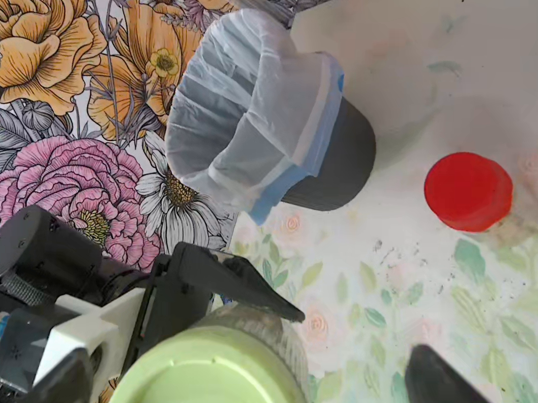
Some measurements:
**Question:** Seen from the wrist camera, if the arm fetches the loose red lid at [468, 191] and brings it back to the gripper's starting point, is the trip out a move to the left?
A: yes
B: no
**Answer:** B

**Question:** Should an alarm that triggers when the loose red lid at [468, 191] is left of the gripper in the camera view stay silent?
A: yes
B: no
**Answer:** A

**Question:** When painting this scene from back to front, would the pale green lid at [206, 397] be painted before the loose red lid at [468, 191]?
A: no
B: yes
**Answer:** A

